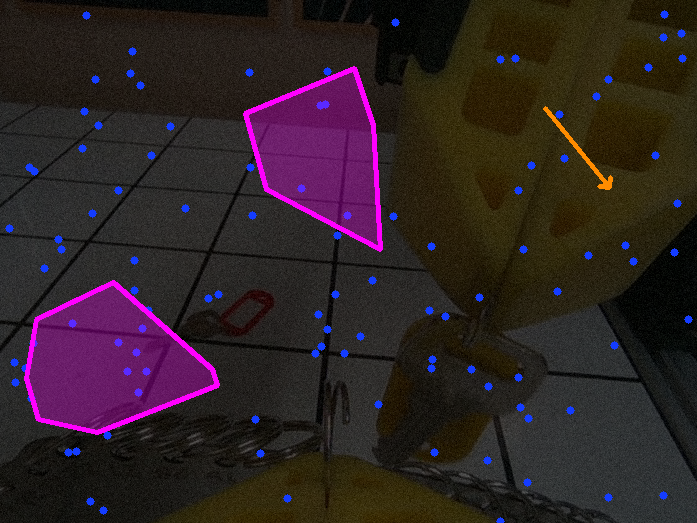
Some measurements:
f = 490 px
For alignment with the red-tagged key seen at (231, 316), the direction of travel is left.
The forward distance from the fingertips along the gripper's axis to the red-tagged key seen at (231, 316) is 22.6 cm.
